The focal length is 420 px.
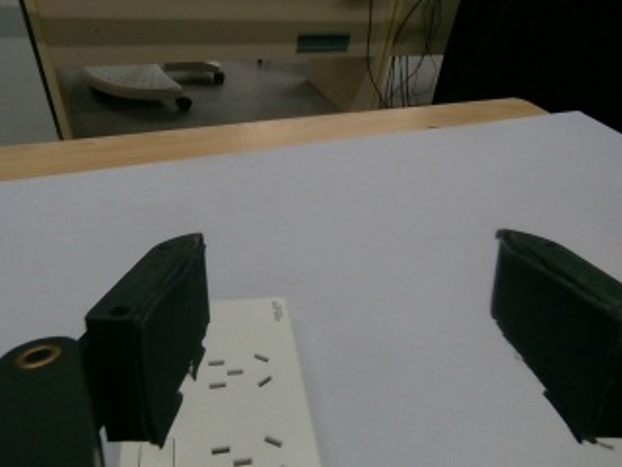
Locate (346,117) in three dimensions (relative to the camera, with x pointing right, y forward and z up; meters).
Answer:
(0.048, 0.566, 0.155)

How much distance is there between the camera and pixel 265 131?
0.507m

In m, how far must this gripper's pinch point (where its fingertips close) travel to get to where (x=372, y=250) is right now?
0.229

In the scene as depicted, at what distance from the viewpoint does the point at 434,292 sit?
31.2 centimetres

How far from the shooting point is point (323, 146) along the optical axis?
0.456 m

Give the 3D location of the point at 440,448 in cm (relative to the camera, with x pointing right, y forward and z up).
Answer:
(6.9, 22.4, -11.5)

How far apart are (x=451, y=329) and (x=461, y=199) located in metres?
0.167

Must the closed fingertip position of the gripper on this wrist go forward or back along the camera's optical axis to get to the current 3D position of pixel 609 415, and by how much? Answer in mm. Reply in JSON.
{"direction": "back", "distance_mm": 44}

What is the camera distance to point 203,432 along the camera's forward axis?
18.9cm

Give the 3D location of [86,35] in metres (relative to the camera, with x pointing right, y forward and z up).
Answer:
(-0.699, 1.299, 0.615)

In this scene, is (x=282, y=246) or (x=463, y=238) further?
(x=463, y=238)

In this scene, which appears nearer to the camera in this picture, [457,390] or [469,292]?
[457,390]

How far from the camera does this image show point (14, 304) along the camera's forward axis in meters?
0.255

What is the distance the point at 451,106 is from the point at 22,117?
1.312 m

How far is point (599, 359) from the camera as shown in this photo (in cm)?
6.9

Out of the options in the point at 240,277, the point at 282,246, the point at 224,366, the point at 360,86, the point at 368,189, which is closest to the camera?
the point at 224,366

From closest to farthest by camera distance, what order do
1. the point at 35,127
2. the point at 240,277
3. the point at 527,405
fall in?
1. the point at 527,405
2. the point at 240,277
3. the point at 35,127

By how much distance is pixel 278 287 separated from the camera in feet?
0.972

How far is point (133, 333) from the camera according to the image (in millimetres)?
64

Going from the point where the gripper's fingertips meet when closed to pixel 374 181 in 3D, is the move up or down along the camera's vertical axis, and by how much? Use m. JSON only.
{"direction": "up", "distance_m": 0.058}

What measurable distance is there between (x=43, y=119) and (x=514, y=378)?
152.8cm

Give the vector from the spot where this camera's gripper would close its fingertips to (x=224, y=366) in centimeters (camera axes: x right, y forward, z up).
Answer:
(-5.3, 10.2, -6.1)

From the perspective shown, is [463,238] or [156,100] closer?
[463,238]

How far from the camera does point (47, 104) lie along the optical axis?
1.312 m

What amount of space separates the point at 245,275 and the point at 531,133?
0.454 meters

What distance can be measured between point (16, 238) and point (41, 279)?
0.050m

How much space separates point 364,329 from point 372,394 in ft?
0.149
